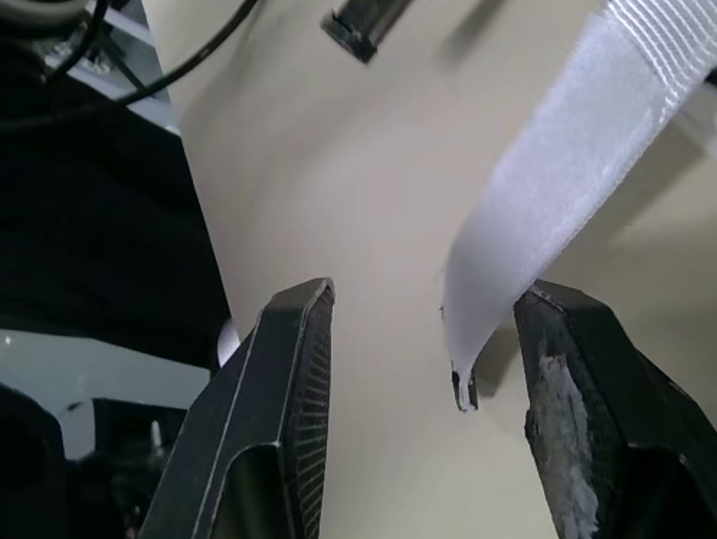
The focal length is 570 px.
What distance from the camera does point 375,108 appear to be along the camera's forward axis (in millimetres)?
167

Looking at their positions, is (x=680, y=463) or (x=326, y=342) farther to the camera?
(x=326, y=342)

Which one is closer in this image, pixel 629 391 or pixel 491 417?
pixel 629 391

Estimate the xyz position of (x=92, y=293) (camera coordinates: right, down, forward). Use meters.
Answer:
(-0.293, 0.026, 0.632)

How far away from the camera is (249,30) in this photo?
0.773 ft

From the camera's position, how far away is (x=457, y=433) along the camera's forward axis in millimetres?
121

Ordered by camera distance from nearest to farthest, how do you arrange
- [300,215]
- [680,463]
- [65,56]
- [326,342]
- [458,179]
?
[680,463] → [326,342] → [458,179] → [300,215] → [65,56]

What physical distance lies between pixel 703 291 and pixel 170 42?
11.17 inches

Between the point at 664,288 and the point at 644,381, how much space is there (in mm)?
35

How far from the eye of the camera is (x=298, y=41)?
0.680 feet

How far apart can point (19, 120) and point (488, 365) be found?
0.780 feet

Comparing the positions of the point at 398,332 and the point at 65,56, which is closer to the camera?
the point at 398,332

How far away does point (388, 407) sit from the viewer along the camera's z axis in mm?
138

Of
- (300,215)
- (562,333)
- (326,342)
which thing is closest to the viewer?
(562,333)

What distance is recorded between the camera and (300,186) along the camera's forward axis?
18.5cm

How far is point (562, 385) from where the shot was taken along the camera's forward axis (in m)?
0.079

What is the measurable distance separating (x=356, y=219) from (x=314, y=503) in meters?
0.099

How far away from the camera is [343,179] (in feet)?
0.560

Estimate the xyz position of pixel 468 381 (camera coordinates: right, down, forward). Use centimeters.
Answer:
(2.1, 2.2, 10.9)

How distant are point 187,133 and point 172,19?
0.089 metres

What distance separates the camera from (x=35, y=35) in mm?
224

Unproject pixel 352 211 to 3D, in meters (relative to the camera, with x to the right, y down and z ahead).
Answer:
(-0.002, -0.017, 0.164)
